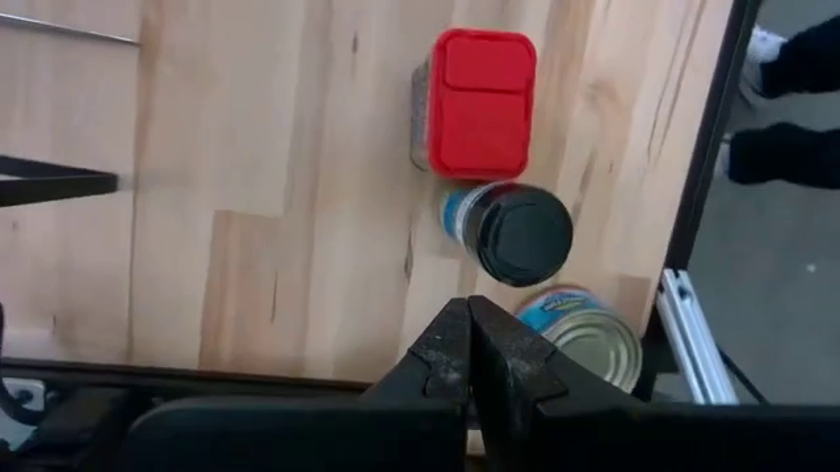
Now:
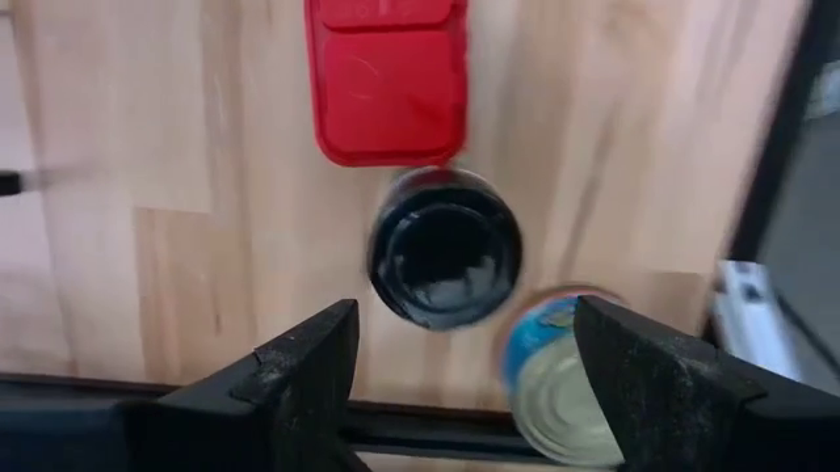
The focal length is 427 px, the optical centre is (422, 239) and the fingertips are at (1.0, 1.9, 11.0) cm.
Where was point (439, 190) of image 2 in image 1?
[527, 194]
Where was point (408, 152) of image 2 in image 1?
[491, 170]
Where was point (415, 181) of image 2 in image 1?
[500, 189]
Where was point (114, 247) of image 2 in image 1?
[191, 245]
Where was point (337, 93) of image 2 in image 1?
[450, 129]
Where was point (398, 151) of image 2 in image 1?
[484, 169]
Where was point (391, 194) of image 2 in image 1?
[477, 199]
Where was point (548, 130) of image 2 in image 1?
[548, 167]
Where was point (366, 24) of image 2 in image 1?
[473, 86]
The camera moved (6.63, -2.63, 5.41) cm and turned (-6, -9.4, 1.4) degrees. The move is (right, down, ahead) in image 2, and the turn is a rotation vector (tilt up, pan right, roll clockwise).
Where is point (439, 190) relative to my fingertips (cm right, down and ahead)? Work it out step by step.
Match in image 1: (527, 194)
Lens distortion: small
With the camera's turn undone = (527, 194) rotated by (6, 9.4, -1.4) degrees = (606, 140)
Parallax in x = 606 - 439 = 167 px
Pixels from centre = 606 - 422 = 184 px
Depth = (focal length * move right - pixels from centre * move ahead) / parallax = (427 * 6.63 - 184 * 5.41) / 167 = (2831.01 - 995.44) / 167 = 1835.57 / 167 = 11.0 cm
Right of the camera = (x - centre x) * depth / focal length = (439 - 422) * 11.0 / 427 = 0.4 cm
Down from the camera = (y - centre y) * depth / focal length = (190 - 239) * 11.0 / 427 = -1.3 cm
From the fingertips = (right, down, depth) - fingertips = (0.4, -1.3, 11.0) - (1.0, 1.9, 11.0) = (-0.6, -3.2, 0.0) cm
Between the fingers? no
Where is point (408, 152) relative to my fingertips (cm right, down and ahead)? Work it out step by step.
Match in image 1: (491, 170)
Lens distortion: small
With the camera's turn undone = (491, 170) rotated by (6, 9.4, -1.4) degrees = (566, 116)
Parallax in x = 566 - 408 = 158 px
Pixels from centre = 566 - 422 = 144 px
Depth = (focal length * move right - pixels from centre * move ahead) / parallax = (427 * 6.63 - 144 * 5.41) / 158 = (2831.01 - 779.04) / 158 = 2051.97 / 158 = 13.0 cm
Right of the camera = (x - centre x) * depth / focal length = (408 - 422) * 13.0 / 427 = -0.4 cm
Down from the camera = (y - centre y) * depth / focal length = (152 - 239) * 13.0 / 427 = -2.6 cm
From the fingertips = (right, down, depth) - fingertips = (-0.4, -2.6, 13.0) - (1.0, 1.9, 11.0) = (-1.4, -4.5, 2.0) cm
Between the fingers? no
